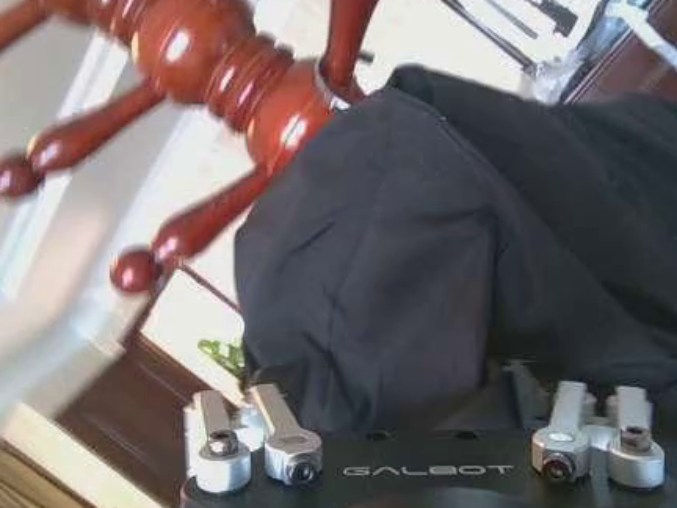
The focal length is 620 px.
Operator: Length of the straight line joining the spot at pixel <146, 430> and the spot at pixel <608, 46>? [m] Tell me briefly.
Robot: That's roughly 3.72 metres.
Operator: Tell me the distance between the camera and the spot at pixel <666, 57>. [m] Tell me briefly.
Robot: Roughly 2.51 metres.
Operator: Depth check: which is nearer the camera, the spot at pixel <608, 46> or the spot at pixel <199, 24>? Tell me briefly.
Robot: Should be the spot at pixel <199, 24>.
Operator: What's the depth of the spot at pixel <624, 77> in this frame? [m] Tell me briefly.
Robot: The spot at pixel <624, 77> sits about 2.62 metres away.
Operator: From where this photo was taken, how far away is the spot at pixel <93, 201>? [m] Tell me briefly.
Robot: 3.53 metres or so.
